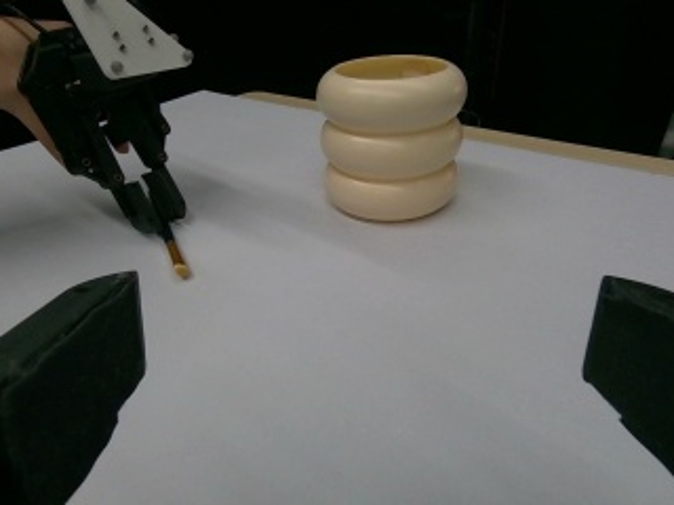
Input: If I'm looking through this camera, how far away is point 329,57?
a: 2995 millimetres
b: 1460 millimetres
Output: b
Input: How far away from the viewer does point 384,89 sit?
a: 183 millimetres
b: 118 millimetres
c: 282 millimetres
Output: c
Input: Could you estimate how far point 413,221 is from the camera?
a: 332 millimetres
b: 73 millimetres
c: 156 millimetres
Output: a
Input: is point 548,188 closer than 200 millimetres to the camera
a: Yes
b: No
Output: b
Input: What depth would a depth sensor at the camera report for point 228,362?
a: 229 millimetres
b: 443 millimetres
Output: a
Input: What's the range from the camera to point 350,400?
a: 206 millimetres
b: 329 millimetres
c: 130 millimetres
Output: a
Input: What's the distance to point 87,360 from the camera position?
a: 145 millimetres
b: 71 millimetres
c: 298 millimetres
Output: b
